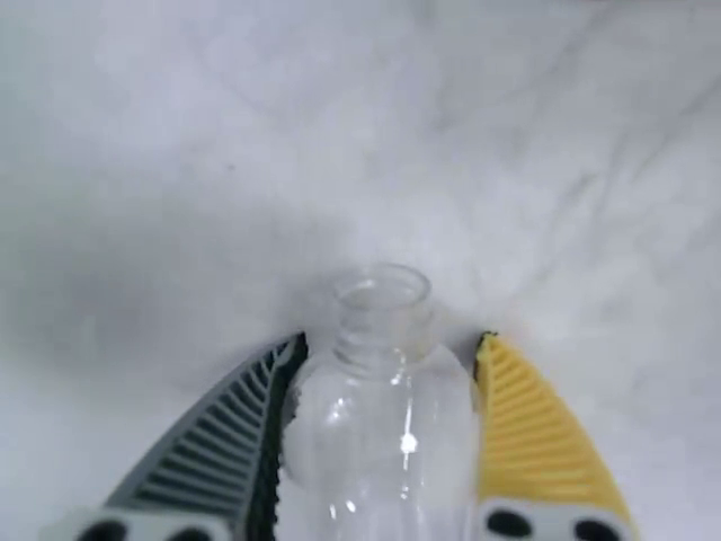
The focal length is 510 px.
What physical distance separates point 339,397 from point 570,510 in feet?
0.160

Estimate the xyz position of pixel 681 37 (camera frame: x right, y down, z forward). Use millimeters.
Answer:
(63, -46, 100)

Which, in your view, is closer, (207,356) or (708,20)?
(708,20)

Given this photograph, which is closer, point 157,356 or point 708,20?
point 708,20

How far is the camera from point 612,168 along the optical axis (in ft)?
0.366

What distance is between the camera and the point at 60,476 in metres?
0.153

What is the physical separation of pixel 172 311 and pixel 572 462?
9.6cm

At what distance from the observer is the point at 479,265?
12.2 cm

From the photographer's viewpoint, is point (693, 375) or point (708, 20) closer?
point (708, 20)

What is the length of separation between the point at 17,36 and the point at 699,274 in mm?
158

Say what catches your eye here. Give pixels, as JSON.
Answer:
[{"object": "uncapped clear bottle", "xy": [377, 445]}]

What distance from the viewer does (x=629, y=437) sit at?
14.4 centimetres

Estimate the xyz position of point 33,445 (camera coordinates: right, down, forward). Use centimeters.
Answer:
(-9.5, 5.0, 14.8)

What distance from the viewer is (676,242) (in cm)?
11.9

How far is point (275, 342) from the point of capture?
0.126 metres

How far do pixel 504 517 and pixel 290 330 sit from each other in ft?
0.229

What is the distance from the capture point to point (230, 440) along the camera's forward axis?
0.094 metres

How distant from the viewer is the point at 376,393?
0.353 ft
